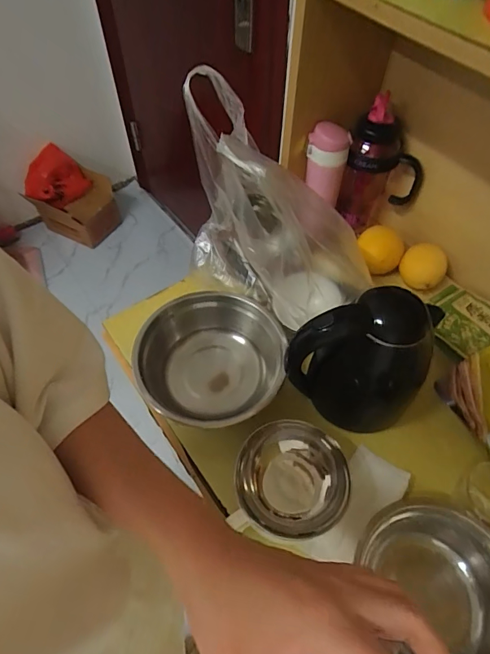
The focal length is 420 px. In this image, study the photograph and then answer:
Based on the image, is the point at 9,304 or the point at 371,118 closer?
the point at 9,304

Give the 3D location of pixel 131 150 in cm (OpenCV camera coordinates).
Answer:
(-61.9, -96.0, 227.1)

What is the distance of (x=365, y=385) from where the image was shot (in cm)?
60.5

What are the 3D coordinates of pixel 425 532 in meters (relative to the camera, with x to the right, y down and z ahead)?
(0.235, 0.267, 0.543)

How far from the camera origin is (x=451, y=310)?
77.0 centimetres

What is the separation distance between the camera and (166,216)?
7.154 feet

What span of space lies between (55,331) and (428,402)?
23.46 inches

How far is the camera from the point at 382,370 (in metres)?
0.584

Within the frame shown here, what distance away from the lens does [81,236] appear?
198.1 cm

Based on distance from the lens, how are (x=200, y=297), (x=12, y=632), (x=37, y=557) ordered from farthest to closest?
(x=200, y=297), (x=37, y=557), (x=12, y=632)

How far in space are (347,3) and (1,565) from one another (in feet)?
2.267

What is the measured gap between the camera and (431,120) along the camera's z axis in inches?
32.04

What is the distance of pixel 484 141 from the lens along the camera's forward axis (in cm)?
80.2

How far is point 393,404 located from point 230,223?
378 millimetres

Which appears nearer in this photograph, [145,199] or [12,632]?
[12,632]

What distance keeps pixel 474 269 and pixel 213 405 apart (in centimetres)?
60.1

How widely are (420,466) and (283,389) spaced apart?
0.764 feet

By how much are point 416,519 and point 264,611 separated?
40.6 cm

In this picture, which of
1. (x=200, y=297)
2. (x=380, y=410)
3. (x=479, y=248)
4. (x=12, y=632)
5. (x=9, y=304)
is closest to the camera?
(x=12, y=632)

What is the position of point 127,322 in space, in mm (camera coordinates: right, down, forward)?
(-202, -7, 719)

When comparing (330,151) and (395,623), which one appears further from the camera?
(330,151)

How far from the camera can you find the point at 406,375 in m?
0.575

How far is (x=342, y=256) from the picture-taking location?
0.607 m
